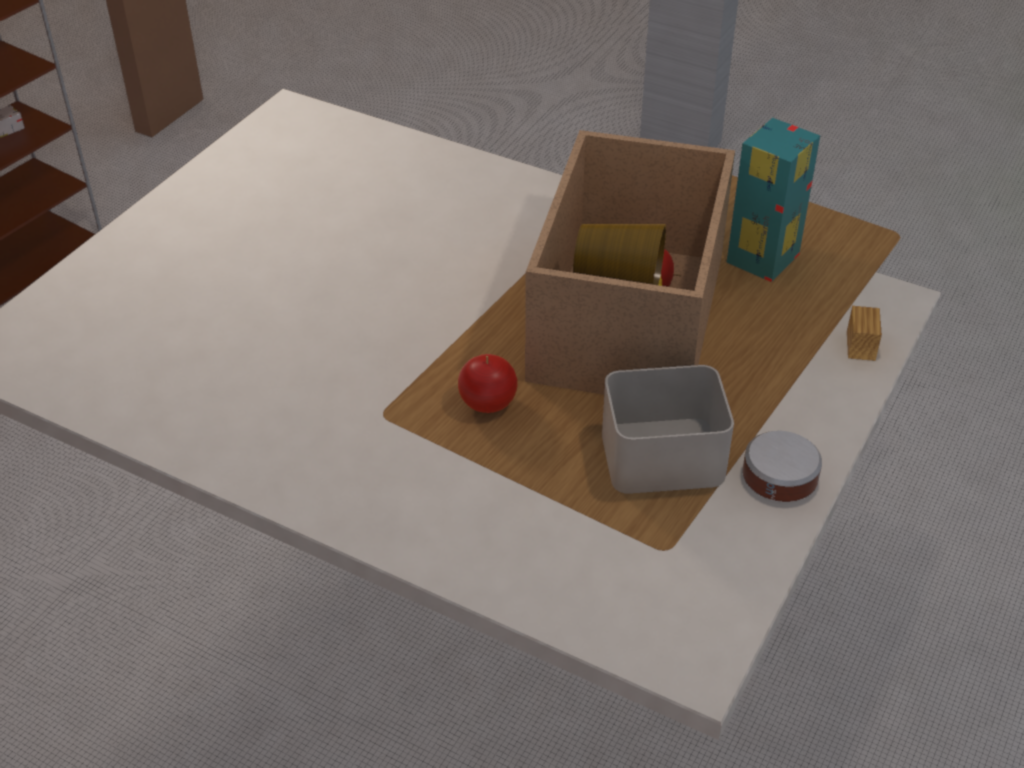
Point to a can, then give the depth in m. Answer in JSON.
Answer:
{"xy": [782, 466], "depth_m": 1.496}

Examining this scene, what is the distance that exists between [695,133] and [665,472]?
201.2 cm

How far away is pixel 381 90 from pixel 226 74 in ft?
1.43

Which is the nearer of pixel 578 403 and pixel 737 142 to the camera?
pixel 578 403

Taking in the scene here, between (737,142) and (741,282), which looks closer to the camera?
(741,282)

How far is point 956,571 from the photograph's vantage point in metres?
2.43

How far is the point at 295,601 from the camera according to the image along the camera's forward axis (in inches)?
93.95

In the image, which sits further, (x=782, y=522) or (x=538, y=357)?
(x=538, y=357)

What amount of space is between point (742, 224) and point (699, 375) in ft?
0.99

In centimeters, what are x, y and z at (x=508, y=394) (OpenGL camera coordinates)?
(-0.4, -1.2, -157.7)

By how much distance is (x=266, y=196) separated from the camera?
1.93 m

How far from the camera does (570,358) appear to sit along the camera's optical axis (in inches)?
63.19

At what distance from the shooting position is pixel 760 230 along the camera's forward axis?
1.75 m

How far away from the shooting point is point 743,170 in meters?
1.71

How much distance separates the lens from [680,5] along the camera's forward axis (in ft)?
10.36

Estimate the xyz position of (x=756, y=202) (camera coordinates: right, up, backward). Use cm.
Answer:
(31.1, 23.1, -172.7)

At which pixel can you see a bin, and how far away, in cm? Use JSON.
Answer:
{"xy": [663, 414], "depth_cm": 158.7}

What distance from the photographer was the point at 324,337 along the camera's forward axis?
67.29 inches

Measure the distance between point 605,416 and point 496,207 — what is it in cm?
48.6
